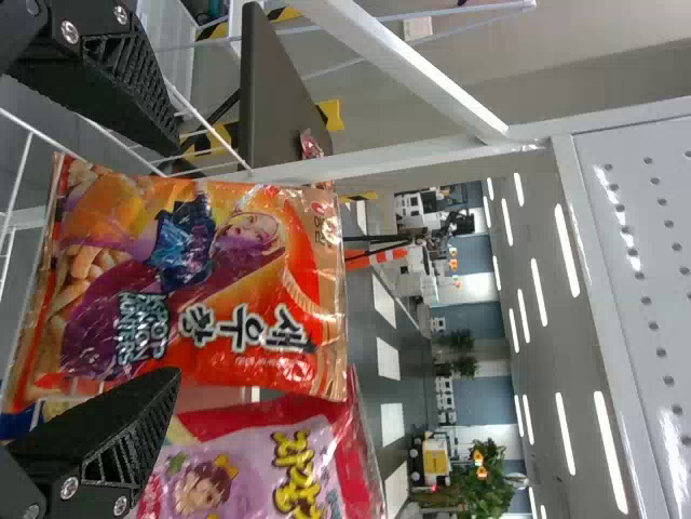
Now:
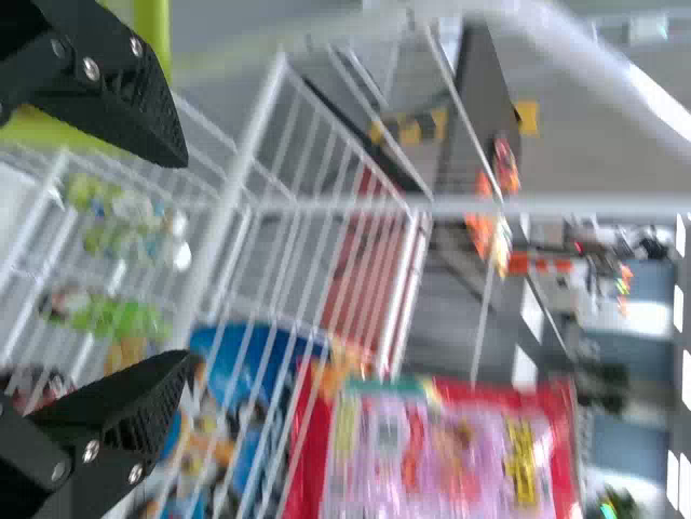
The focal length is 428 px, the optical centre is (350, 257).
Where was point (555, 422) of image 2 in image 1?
[337, 420]
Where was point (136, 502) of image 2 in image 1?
out of view
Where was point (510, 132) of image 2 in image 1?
[316, 129]
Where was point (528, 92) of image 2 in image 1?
[331, 93]
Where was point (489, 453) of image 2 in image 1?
[256, 489]
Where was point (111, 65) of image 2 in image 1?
on the gripper
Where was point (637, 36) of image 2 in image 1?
[411, 35]
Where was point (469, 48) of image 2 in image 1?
[250, 42]
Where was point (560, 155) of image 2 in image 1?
[370, 148]
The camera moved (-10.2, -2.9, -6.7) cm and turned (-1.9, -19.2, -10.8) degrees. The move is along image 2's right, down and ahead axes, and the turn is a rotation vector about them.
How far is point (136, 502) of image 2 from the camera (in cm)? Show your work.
Same point in image 1: out of view, so can't triangulate
Depth by eye ≈ 39.6 cm
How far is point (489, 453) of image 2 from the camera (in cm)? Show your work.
Same point in image 1: (256, 489)
Lens distortion: small
With the camera's turn undone = (256, 489) rotated by (1.9, 19.2, 10.8) degrees = (362, 457)
Parallax in x = 362 − 489 = -127 px
Pixels from centre = 362 − 350 = 12 px
Depth = (focal length × move right − pixels from centre × move ahead) / parallax = (428 × (-10.2) − 12 × (-6.7)) / (-127) = (-4365.6 − (-80.4)) / (-127) = -4285.2 / (-127) = 33.7 cm
